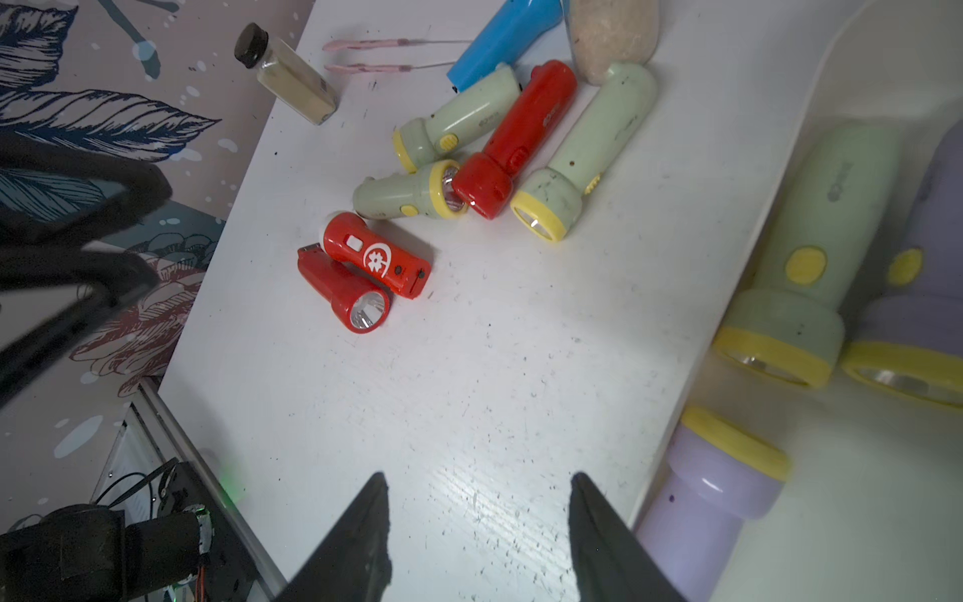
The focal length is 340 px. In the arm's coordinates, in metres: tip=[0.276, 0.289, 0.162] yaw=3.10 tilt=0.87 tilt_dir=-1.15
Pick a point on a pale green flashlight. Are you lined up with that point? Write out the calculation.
Pale green flashlight: at (546, 201)
Where the gripper would land if lowered vertically: (586, 445)
Gap right in the picture ≈ -0.005 m
Gap up in the picture ≈ 0.144 m
Picture right, in the arm's axes = (cos(yaw), sin(yaw)) = (cos(3.10), sin(3.10)) = (-0.999, 0.042)
Picture up, in the arm's axes = (-sin(yaw), cos(yaw)) = (-0.042, -0.999)
Move = gap right · picture right + gap up · picture up = -0.005 · (-0.999, 0.042) + 0.144 · (-0.042, -0.999) = (-0.001, -0.144) m
New position = tip + move = (0.276, 0.289) + (-0.001, -0.144) = (0.275, 0.145) m
Length of the move = √((-0.001)² + (-0.144)²) = 0.144 m
Lined up (within 0.02 m)? 0.144 ≥ 0.02, so no
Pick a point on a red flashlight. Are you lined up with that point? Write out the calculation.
Red flashlight: at (483, 186)
Where the gripper would land if lowered vertically: (586, 445)
Gap right in the picture ≈ -0.054 m
Gap up in the picture ≈ 0.172 m
Picture right, in the arm's axes = (cos(yaw), sin(yaw)) = (cos(3.10), sin(3.10)) = (-0.999, 0.042)
Picture up, in the arm's axes = (-sin(yaw), cos(yaw)) = (-0.042, -0.999)
Move = gap right · picture right + gap up · picture up = -0.054 · (-0.999, 0.042) + 0.172 · (-0.042, -0.999) = (0.047, -0.174) m
New position = tip + move = (0.276, 0.289) + (0.047, -0.174) = (0.323, 0.115) m
Length of the move = √(0.047² + (-0.174)²) = 0.180 m
Lined up (within 0.02 m)? 0.180 ≥ 0.02, so no
